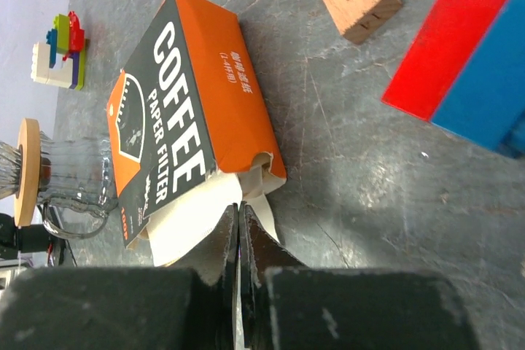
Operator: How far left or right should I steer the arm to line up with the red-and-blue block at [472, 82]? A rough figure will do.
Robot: 0.07 m right to line up with the red-and-blue block at [472, 82].
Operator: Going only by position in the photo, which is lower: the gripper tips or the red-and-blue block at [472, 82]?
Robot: The gripper tips are lower in the photo.
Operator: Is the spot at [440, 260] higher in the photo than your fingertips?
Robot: No.
